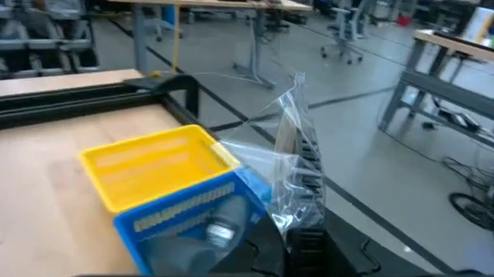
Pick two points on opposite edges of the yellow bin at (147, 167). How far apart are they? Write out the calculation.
True span ≈ 15.3 cm
Edges: (94, 184), (216, 140)
Apparent span = √((216 - 94)² + (184 - 140)²) = 130 px
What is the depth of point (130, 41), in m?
3.220
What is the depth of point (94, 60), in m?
1.874
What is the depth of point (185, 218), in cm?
31.6
